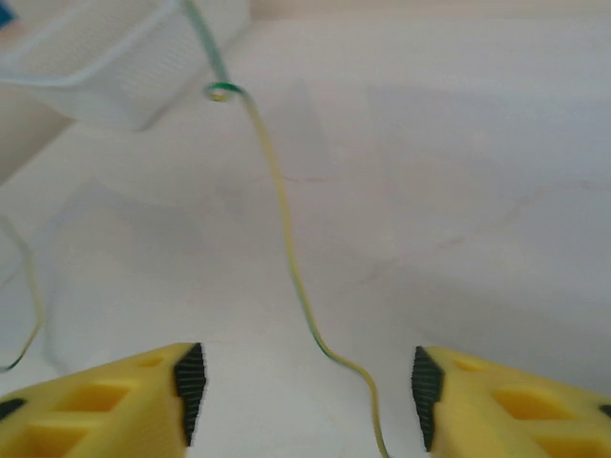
> how far is the basket at pixel (115, 67) off the gripper line vertically in the hand cam
up 1.9 inches
> Based on this wrist cam shot, is the basket at pixel (115, 67) left of where the TCP is now?
yes
